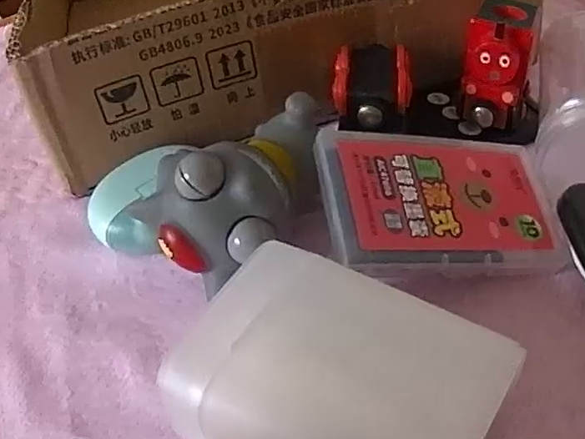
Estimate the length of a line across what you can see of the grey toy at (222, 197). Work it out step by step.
Real size: about 7.5 cm
Opposite edges: (158, 251), (318, 118)
Apparent size = sqrt((318 - 158)^2 + (251 - 118)^2) = 208 px
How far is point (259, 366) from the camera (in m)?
0.158
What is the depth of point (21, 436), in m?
0.195
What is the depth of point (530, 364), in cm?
19.6
